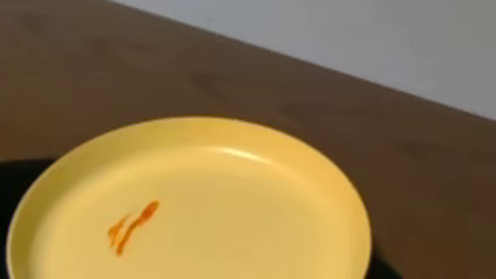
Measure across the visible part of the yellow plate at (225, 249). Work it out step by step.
Actual size ≈ 18.0 cm
Edges: (7, 249), (370, 249)
Size in the image = 370 - 7 = 363 px
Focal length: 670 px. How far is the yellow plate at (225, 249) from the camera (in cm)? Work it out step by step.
Depth = focal length × actual size / size in the image = 670 × 18.0 / 363 = 33.2 cm
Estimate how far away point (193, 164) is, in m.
0.40
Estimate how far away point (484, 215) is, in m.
0.47
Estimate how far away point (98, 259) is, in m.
0.34
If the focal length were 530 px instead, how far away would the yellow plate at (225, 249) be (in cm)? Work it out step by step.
Depth = focal length × actual size / size in the image = 530 × 18.0 / 363 = 26.3 cm
